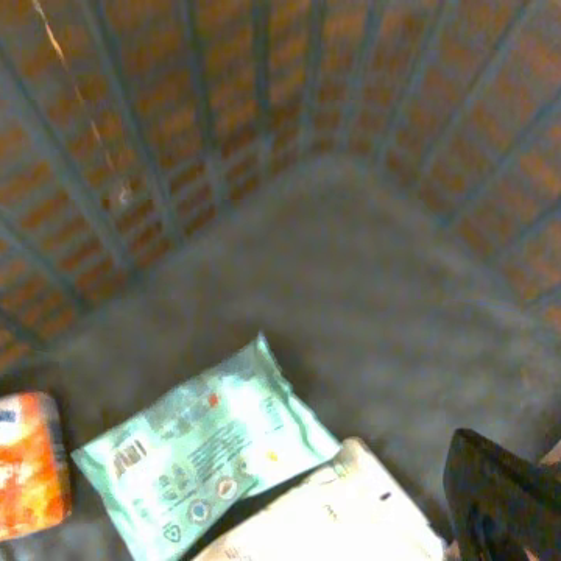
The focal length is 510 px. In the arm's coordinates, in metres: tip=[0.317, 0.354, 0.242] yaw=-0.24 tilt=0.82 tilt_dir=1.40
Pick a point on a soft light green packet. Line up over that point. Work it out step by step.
Soft light green packet: pixel (229, 435)
Where the gripper would land: (241, 467)
Gap right in the picture ≈ -0.006 m
Gap up in the picture ≈ 0.016 m
Picture right, in the arm's axes = (cos(yaw), sin(yaw)) = (cos(-0.24), sin(-0.24)) = (0.971, -0.238)
Picture up, in the arm's axes = (-sin(yaw), cos(yaw)) = (0.238, 0.971)
Move = gap right × picture right + gap up × picture up = -0.006 × (0.971, -0.238) + 0.016 × (0.238, 0.971) = (-0.002, 0.017) m
Goal = tip + move = (0.317, 0.354) + (-0.002, 0.017) = (0.315, 0.371) m
Distance to move = √((-0.002)² + 0.017²) = 0.017 m
Lined up before moving (within 0.02 m)? 0.017 < 0.02, so yes
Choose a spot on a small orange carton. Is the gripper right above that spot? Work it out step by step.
Small orange carton: pixel (14, 421)
Where the gripper would land: (241, 467)
Gap right in the picture ≈ -0.127 m
Gap up in the picture ≈ 0.022 m
Picture right, in the arm's axes = (cos(yaw), sin(yaw)) = (cos(-0.24), sin(-0.24)) = (0.971, -0.238)
Picture up, in the arm's axes = (-sin(yaw), cos(yaw)) = (0.238, 0.971)
Move = gap right × picture right + gap up × picture up = -0.127 × (0.971, -0.238) + 0.022 × (0.238, 0.971) = (-0.118, 0.052) m
Goal = tip + move = (0.317, 0.354) + (-0.118, 0.052) = (0.199, 0.406) m
Distance to move = √((-0.118)² + 0.052²) = 0.129 m
Lined up (within 0.02 m)? 0.129 ≥ 0.02, so no
